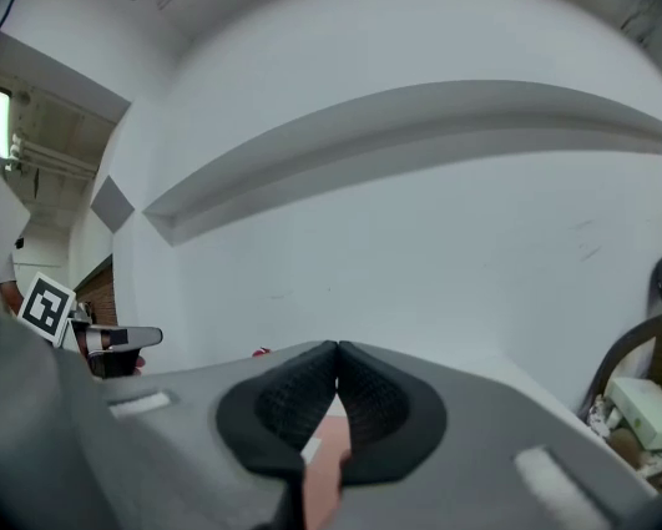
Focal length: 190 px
Work out how far the spot at (x=402, y=302) is from the camera's viewpoint. I need it in centimeters. Return JSON.
Answer:
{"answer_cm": 49.1}
camera to the spot at (x=249, y=304) distance pls
I need it in centimeters. Return JSON.
Answer:
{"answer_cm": 63.1}
Calculate the distance from the spot at (x=402, y=302) to the spot at (x=257, y=272). I need it in centimeters. Return JSON.
Answer:
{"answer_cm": 47.0}
Is the separation between the spot at (x=363, y=119) and the camera under 21 cm? Return JSON.
Answer:
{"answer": false}
Estimate the true distance between the spot at (x=363, y=119) and the spot at (x=249, y=304). I need it in centimeters. Return JSON.
Answer:
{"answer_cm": 69.9}
Camera distance of the spot at (x=490, y=106) in centimeters? Return JSON.
Answer:
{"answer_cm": 35.8}
I want to know how far the spot at (x=377, y=245) is from the camera. I need it in centimeters. Return JSON.
Answer:
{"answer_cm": 51.2}
Find the distance between the spot at (x=509, y=279) and the camera. I need it in centimeters. Return JSON.
Answer:
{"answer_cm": 40.4}
